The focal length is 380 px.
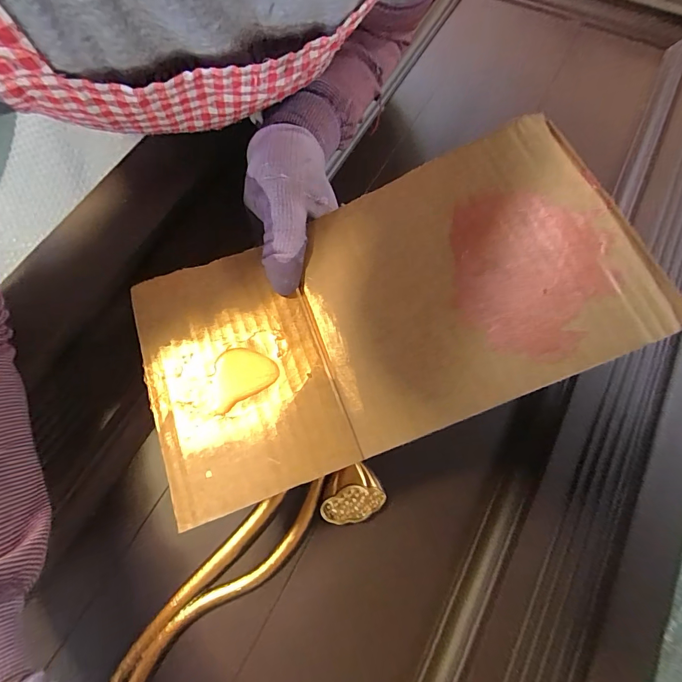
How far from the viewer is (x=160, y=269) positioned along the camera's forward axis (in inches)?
12.98

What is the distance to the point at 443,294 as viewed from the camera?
230mm

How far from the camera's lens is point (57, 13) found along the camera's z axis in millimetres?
167

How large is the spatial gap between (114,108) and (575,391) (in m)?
0.366

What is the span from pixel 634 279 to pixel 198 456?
264 millimetres

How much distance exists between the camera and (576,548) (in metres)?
0.261

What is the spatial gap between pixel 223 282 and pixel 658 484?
0.344 m

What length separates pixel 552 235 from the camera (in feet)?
0.719

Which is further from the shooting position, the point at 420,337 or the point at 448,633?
the point at 448,633

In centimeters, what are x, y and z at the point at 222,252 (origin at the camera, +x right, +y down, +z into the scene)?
(-10.6, -7.9, 33.9)

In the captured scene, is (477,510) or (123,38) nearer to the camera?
(123,38)

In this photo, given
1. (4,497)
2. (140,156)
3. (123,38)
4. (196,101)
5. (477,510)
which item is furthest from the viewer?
(140,156)

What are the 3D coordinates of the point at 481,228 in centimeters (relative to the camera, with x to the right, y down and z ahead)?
(8.5, -6.9, 23.0)

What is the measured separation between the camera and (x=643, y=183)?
1.193 feet

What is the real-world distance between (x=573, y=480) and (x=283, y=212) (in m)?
0.274

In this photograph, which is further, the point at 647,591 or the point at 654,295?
the point at 647,591

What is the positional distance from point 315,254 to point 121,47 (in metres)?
0.149

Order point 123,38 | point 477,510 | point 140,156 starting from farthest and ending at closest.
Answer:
point 140,156 > point 477,510 > point 123,38

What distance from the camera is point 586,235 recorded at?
0.224m

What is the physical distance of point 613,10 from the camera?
0.456 m

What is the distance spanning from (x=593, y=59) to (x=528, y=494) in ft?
1.694

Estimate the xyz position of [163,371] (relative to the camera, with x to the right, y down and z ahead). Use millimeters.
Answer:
(-110, 18, 238)

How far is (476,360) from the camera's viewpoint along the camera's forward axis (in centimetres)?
21.9
